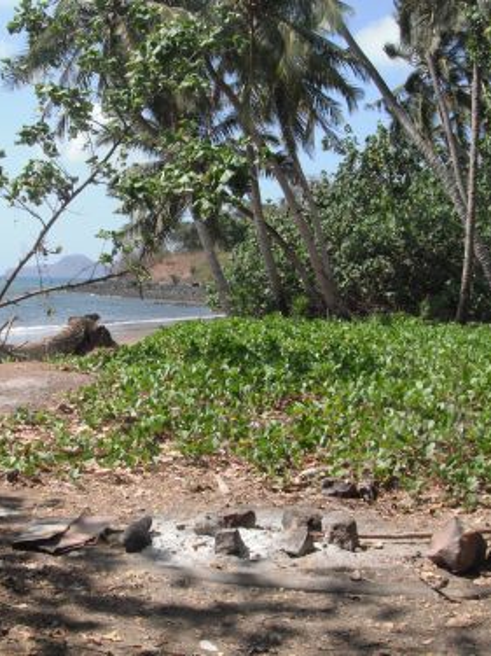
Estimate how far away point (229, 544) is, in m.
4.814
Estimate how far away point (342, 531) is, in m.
4.879
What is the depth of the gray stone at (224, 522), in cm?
516.4
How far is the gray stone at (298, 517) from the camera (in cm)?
509.6
